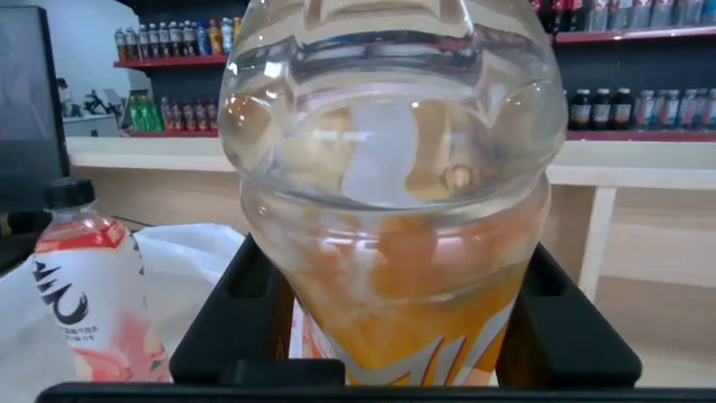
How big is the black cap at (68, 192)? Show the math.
Actual size: about 2.2 cm
Edge pixels: (65, 177), (71, 207)
Size in the image = sqrt((71 - 65)^2 + (207 - 177)^2) = 31 px
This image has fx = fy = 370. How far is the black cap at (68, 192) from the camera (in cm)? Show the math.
Depth = focal length * actual size / size in the image = 370 * 2.2 / 31 = 26.3 cm
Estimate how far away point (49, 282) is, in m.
0.25
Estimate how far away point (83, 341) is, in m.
0.27
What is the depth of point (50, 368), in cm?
32.9
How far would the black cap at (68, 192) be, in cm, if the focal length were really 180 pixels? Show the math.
Depth = focal length * actual size / size in the image = 180 * 2.2 / 31 = 12.8 cm
